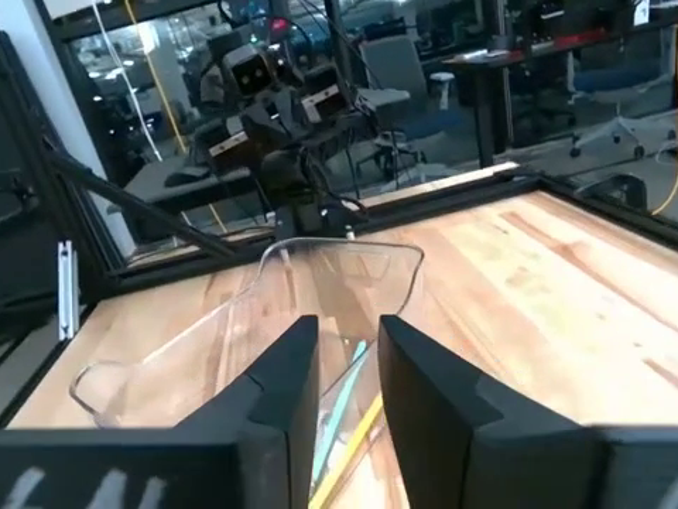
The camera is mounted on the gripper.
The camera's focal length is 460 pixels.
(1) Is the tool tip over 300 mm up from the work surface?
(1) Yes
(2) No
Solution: (2) No
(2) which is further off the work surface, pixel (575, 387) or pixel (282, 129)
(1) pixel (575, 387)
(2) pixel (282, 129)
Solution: (2) pixel (282, 129)
